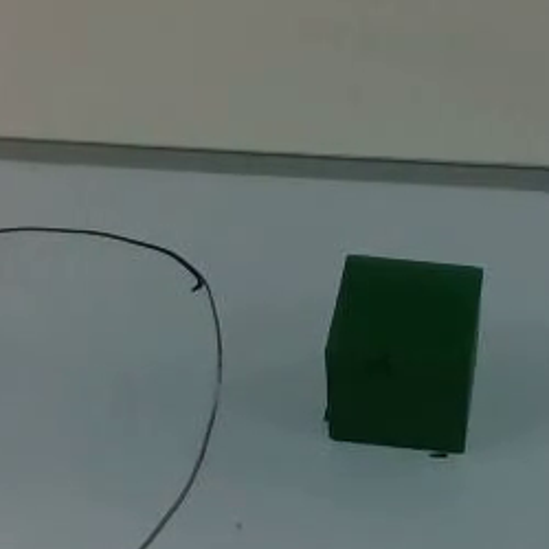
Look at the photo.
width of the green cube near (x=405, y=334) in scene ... 4.9 cm
